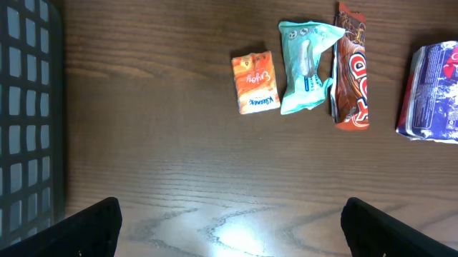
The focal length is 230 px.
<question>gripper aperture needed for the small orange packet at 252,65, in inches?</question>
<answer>I'd say 1.9 inches.</answer>
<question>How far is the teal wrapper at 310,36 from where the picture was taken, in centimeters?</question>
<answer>28.4 centimeters, roughly.</answer>
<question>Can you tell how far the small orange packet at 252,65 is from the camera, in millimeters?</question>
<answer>Roughly 295 millimeters from the viewpoint.</answer>
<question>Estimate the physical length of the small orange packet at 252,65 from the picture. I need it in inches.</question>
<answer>Estimated 2.9 inches.</answer>
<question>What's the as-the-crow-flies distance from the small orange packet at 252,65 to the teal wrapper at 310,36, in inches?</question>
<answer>Straight line: 3.1 inches.</answer>
